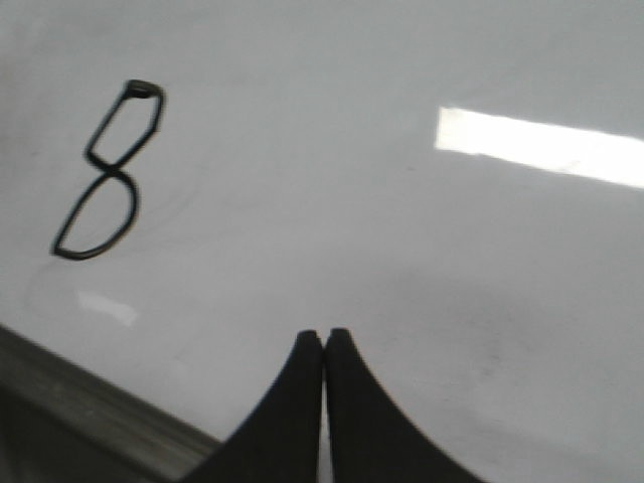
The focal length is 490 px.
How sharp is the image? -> Blurry and low resolution
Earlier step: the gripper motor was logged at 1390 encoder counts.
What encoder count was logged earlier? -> The gripper motor was logged at 1390 encoder counts.
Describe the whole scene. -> A plain, light grey surface fills most of the view, with a bright white reflection or strip at the upper right and a darker edge at the lower left. A thin black item with two joined loops sits at the upper left. The dark, pointed tips of the gripper reach in from the bottom.
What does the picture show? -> A thin black looped object, resembling a pair of glasses or a figure eight, lies on a pale surface with a dark pointed gripper at the bottom of the view.
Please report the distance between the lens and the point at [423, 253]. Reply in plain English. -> The depth is 18 cm.
